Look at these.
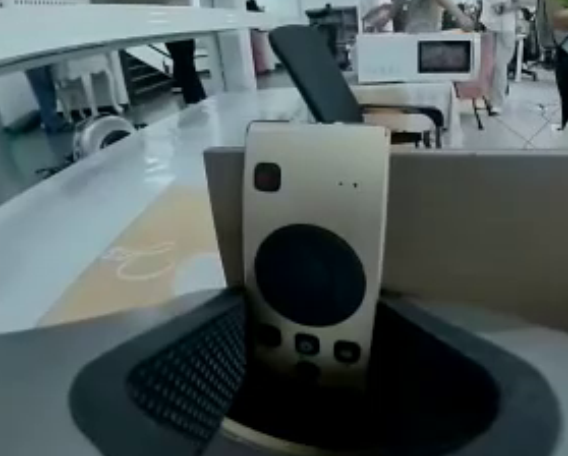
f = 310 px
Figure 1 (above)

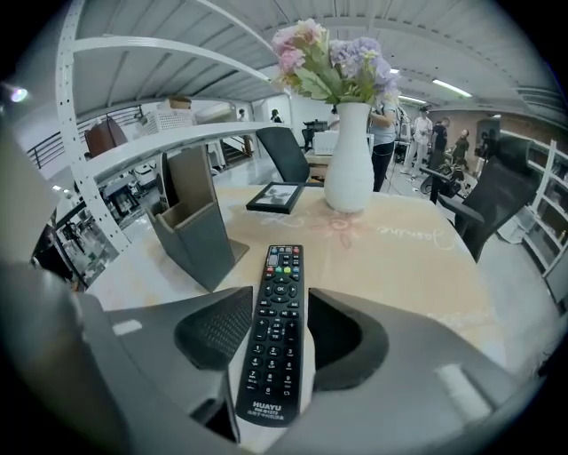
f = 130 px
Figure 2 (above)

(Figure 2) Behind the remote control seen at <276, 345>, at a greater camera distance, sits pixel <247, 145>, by 412 cm.
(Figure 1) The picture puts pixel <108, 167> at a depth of 85 cm.
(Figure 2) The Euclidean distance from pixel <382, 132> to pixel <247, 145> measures 421 cm.
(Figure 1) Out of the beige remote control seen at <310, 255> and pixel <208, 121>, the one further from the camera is pixel <208, 121>.
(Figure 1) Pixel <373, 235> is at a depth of 9 cm.
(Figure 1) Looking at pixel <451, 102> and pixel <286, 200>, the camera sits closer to pixel <286, 200>.
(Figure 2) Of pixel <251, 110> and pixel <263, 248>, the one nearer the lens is pixel <263, 248>.
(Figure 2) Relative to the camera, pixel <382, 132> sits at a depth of 110 cm.
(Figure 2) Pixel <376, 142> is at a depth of 119 cm.
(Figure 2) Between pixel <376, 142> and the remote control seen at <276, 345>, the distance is 184 cm.
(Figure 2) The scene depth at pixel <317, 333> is 8 cm.
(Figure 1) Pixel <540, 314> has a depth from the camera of 9 cm.
